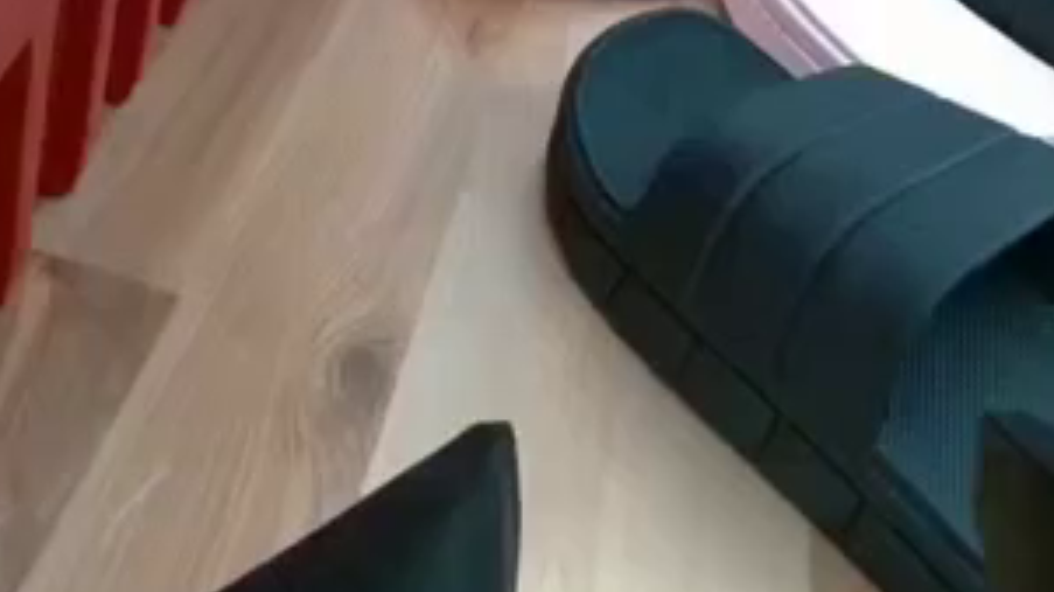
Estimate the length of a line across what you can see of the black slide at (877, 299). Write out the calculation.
Actual span ≈ 9.4 cm
Opposite edges: (736, 444), (1032, 141)
Apparent span = √((1032 − 736)² + (444 − 141)²) = 424 px
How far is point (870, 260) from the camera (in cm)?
21.4
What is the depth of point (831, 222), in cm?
22.0
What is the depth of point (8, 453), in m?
0.175
